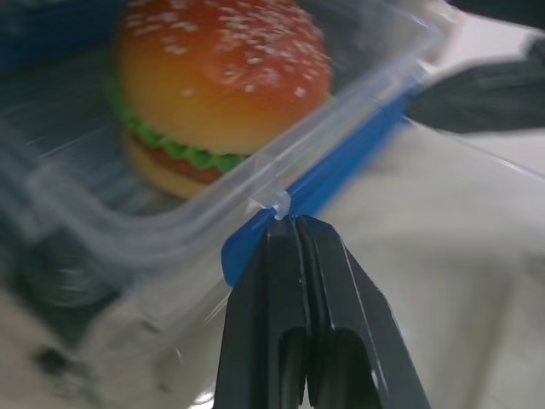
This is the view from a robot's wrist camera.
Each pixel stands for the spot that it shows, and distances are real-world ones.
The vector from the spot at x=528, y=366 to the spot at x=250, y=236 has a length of 13.6 centimetres.
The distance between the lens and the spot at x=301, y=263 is 6.9 centimetres.
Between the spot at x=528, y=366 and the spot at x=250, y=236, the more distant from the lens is the spot at x=528, y=366.
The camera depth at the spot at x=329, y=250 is 7.3 centimetres.
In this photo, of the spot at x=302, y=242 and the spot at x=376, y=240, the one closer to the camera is the spot at x=302, y=242.
